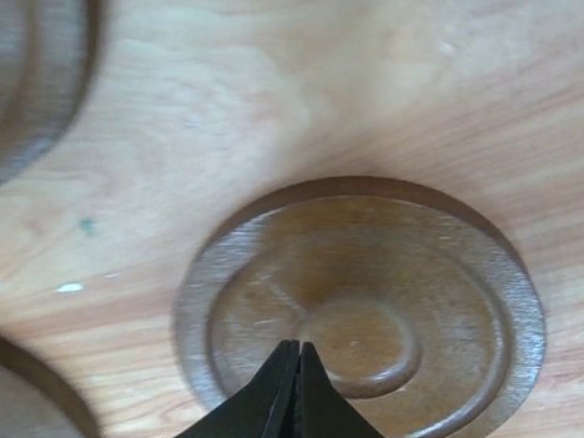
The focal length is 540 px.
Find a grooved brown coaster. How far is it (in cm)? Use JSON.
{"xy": [357, 266], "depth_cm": 14.7}
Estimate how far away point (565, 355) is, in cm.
16.8
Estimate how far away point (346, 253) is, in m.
0.14
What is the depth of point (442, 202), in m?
0.14
